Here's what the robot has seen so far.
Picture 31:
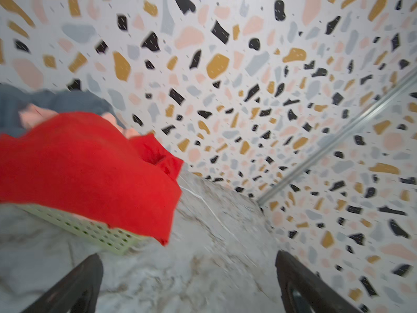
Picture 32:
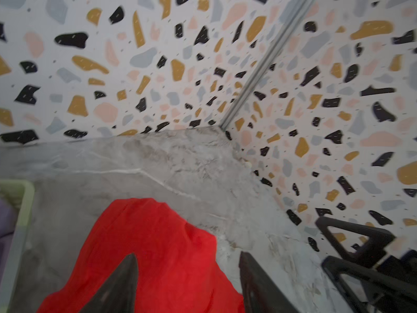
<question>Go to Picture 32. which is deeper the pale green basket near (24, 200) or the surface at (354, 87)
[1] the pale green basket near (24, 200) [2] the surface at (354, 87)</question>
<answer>2</answer>
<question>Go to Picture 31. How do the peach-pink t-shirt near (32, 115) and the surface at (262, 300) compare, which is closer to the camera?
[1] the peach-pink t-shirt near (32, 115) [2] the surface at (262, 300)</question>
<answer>1</answer>
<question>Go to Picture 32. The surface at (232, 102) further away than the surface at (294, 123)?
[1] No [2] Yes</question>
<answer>2</answer>
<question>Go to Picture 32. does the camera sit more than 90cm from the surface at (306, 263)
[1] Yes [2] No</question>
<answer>2</answer>
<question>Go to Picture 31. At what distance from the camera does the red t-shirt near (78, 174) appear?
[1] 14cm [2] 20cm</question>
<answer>2</answer>
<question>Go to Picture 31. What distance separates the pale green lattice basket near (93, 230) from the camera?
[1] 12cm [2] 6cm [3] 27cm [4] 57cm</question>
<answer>3</answer>
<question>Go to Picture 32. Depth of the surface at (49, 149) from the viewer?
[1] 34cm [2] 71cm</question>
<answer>1</answer>
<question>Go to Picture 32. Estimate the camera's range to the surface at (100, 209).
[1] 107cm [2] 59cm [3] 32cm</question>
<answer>3</answer>
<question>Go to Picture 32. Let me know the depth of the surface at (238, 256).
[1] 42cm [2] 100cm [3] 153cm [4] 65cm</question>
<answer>1</answer>
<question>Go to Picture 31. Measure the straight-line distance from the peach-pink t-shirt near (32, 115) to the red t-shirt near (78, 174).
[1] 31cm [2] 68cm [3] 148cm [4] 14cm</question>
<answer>4</answer>
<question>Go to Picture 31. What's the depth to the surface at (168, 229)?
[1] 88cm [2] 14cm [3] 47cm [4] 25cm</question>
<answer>4</answer>
